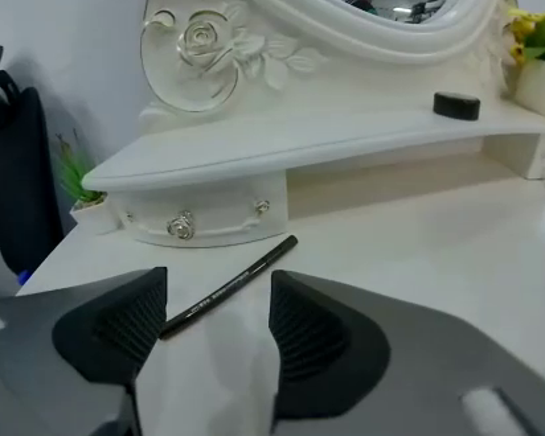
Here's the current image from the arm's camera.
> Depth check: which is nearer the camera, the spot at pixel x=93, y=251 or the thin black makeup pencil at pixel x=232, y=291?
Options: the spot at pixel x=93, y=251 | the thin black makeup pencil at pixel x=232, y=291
the thin black makeup pencil at pixel x=232, y=291
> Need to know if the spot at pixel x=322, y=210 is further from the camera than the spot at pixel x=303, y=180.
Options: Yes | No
No
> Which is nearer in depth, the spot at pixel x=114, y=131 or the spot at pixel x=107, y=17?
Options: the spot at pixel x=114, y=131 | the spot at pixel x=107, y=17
the spot at pixel x=107, y=17
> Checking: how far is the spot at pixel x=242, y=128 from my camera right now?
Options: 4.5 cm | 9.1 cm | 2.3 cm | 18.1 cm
18.1 cm
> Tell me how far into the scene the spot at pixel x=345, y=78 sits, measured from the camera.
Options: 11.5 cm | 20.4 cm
20.4 cm
